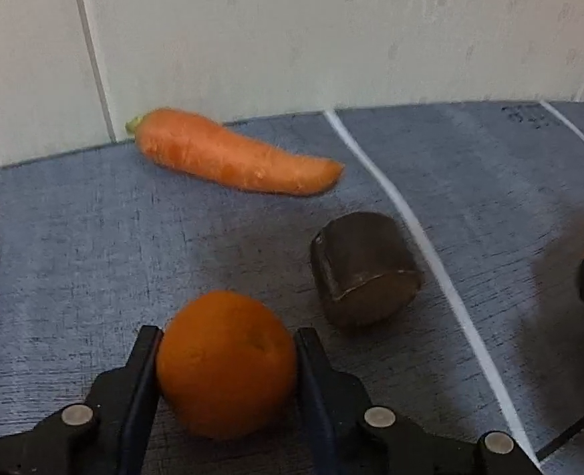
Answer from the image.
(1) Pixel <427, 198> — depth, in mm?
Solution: That's 194 mm.
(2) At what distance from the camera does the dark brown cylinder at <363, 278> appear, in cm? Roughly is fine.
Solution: 12 cm, roughly.
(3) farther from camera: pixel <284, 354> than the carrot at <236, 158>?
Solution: Nope.
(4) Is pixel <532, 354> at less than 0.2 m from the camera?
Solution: Yep.
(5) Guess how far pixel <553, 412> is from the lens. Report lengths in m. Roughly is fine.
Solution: About 0.12 m from the camera.
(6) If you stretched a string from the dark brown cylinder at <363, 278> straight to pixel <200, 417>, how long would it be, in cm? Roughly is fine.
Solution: 6 cm
